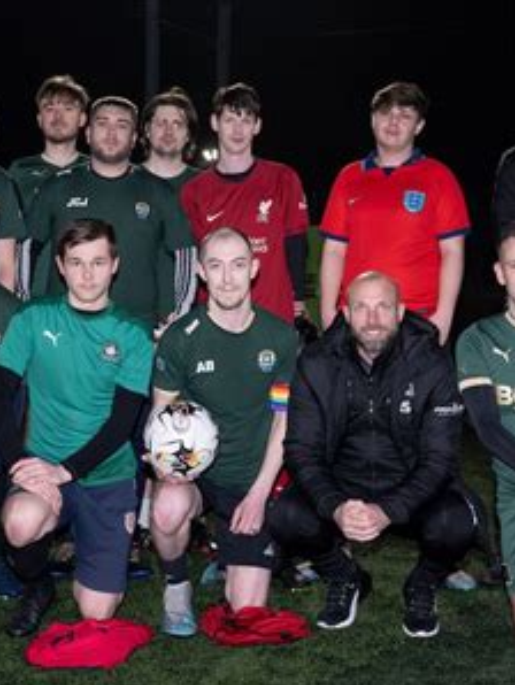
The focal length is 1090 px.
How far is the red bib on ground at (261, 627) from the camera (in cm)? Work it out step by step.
Opposite edges: (199, 623), (310, 630)
True size ≈ 38.9 cm
Size in pixels = √((310 - 199)² + (630 - 623)²) = 111 px
Depth = focal length · true size / size in pixels = 1090 · 38.9 / 111 = 382.0 cm
